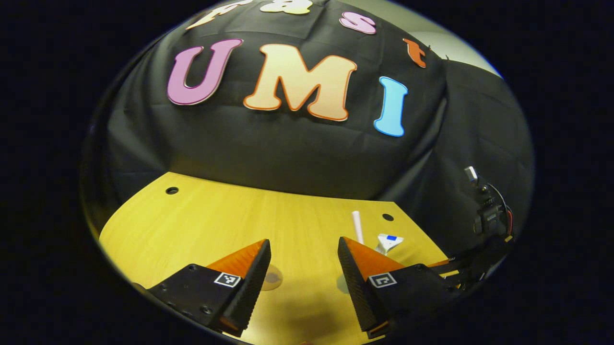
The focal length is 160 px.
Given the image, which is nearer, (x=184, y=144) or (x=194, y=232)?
(x=194, y=232)

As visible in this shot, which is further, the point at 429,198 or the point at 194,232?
the point at 429,198

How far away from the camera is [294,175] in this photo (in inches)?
23.71

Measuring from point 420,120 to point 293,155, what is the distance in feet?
2.249

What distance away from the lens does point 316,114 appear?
0.497 metres

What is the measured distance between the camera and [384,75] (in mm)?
458

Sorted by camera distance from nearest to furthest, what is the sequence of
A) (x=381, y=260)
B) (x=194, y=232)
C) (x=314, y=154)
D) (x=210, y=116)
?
(x=381, y=260) < (x=194, y=232) < (x=210, y=116) < (x=314, y=154)

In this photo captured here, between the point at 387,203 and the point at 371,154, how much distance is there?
0.334 meters

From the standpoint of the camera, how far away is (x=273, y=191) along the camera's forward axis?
608 millimetres

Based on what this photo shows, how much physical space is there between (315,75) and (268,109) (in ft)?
0.692

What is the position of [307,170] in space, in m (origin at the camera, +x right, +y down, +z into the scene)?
(0.003, -0.018, 0.600)

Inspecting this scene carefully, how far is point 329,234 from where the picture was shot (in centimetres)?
44.3

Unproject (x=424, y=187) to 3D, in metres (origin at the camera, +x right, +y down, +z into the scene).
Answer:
(0.697, 0.088, 0.706)

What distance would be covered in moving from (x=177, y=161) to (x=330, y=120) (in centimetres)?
62.7

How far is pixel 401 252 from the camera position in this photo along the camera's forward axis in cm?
37.2

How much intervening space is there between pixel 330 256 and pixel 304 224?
14.7 centimetres

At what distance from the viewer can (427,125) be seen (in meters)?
0.612

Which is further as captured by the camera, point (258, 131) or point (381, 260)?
point (258, 131)

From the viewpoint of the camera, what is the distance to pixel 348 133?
556 mm

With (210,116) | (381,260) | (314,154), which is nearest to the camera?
(381,260)

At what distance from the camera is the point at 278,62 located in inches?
14.54

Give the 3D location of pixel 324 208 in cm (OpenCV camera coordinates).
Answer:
(7.1, 15.0, 58.3)

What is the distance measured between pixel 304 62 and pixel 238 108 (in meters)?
0.289
